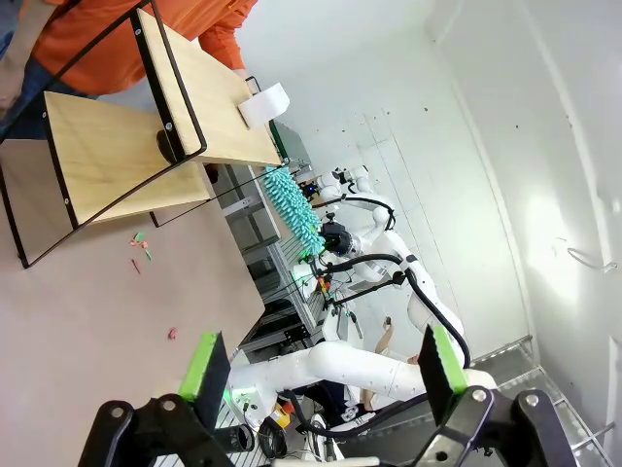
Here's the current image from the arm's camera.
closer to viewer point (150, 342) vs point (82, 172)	point (82, 172)
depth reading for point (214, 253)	40.2in
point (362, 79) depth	133.4in
